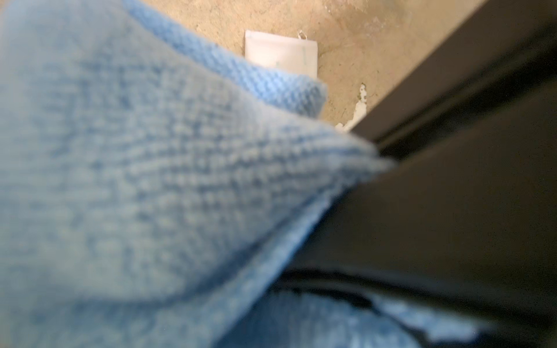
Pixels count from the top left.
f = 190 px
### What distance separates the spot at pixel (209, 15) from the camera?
128 millimeters

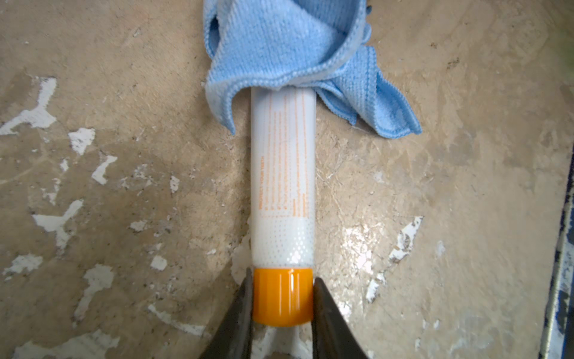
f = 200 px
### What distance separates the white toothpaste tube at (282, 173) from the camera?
99 millimeters

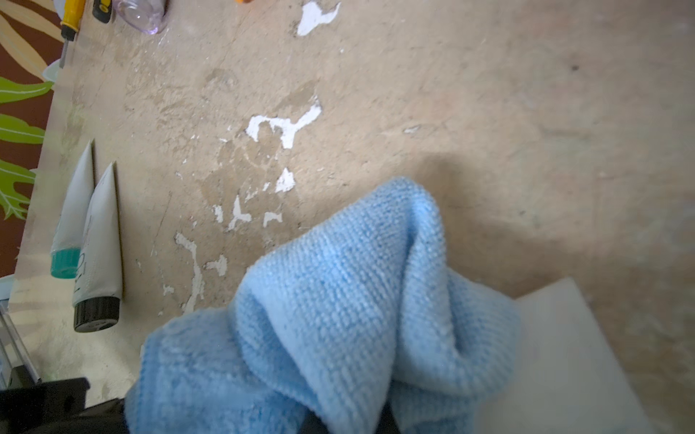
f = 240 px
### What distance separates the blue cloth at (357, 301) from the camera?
68 millimeters

